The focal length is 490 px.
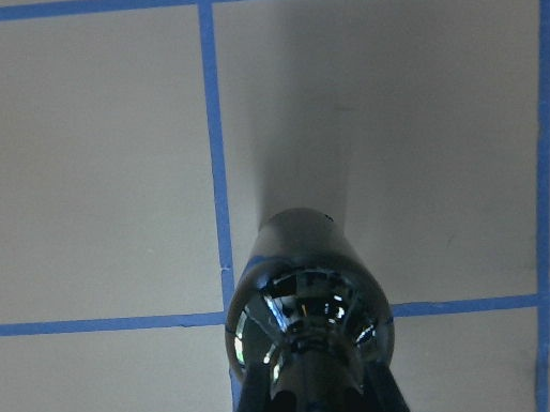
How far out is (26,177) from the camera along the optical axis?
37.6 cm

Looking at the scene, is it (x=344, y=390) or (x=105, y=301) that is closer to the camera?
(x=344, y=390)

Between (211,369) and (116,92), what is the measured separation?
0.740 feet

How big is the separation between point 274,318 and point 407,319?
22.3 centimetres

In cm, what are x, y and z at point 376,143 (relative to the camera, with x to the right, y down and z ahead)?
(7.4, -4.6, 36.5)

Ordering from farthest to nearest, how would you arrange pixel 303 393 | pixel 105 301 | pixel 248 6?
pixel 105 301 → pixel 248 6 → pixel 303 393

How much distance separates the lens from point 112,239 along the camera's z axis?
14.99 inches

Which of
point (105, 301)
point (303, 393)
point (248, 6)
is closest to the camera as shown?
point (303, 393)

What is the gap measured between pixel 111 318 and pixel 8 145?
15.3 centimetres

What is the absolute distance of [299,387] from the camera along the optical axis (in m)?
0.142

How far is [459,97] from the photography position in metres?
0.358

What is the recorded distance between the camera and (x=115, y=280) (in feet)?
1.265

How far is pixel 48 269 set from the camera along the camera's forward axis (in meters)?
0.386

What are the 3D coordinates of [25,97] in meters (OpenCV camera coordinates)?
(-0.185, -0.080, 0.368)

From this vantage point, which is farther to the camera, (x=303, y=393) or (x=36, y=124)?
(x=36, y=124)

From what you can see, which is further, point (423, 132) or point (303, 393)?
point (423, 132)

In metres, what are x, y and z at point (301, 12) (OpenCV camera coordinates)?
(0.019, -0.137, 0.353)

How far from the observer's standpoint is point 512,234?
371 millimetres

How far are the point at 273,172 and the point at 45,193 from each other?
17.4cm

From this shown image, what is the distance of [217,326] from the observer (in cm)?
38.8

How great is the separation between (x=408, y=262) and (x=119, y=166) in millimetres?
230

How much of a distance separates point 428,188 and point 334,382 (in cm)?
25.3

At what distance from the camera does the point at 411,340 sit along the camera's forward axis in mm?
385
